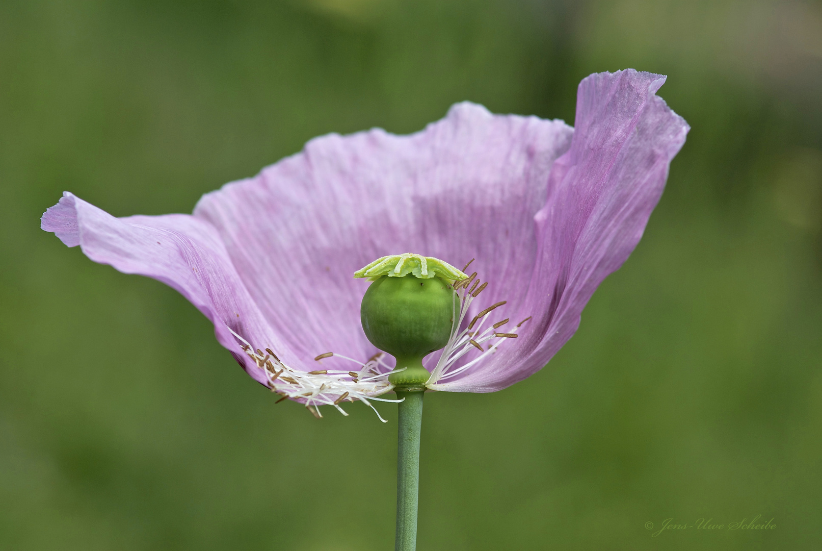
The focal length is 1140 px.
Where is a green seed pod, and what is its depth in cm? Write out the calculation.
Location: (408, 310)
Opposite edges: (407, 385), (410, 254)
Size in the image = sqrt((410 - 407)^2 + (385 - 254)^2) = 131 px
Actual size ≈ 1.9 cm
Depth = focal length * actual size / size in the image = 1140 * 1.9 / 131 = 16.5 cm
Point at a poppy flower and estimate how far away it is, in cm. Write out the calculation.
Location: (411, 208)
Opposite edges: (65, 243), (662, 188)
Size in the image = sqrt((662 - 65)^2 + (243 - 188)^2) = 600 px
Actual size ≈ 9.8 cm
Depth = focal length * actual size / size in the image = 1140 * 9.8 / 600 = 18.6 cm
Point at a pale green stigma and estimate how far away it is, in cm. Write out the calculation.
Location: (410, 267)
Opposite edges: (355, 271), (467, 275)
Size in the image = sqrt((467 - 355)^2 + (275 - 271)^2) = 112 px
Actual size ≈ 1.6 cm
Depth = focal length * actual size / size in the image = 1140 * 1.6 / 112 = 16.3 cm
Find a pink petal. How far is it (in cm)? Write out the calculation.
Location: (386, 215)
Opposite edges: (234, 264), (566, 149)
Size in the image = sqrt((566 - 234)^2 + (264 - 149)^2) = 351 px
Actual size ≈ 6.1 cm
Depth = focal length * actual size / size in the image = 1140 * 6.1 / 351 = 19.8 cm
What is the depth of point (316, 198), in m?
0.204
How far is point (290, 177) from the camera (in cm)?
20.7
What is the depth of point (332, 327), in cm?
19.0
